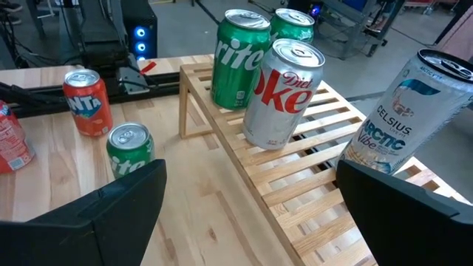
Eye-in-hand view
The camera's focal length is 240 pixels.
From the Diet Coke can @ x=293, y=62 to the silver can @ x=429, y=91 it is 4.4 in.
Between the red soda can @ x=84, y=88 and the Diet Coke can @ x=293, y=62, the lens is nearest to the Diet Coke can.
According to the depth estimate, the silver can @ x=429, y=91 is 7.5 in from the camera.
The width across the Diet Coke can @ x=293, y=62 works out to 2.2 in.
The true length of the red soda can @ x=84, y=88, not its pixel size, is 5.0 in.
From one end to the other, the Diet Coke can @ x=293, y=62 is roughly 5.0 in.
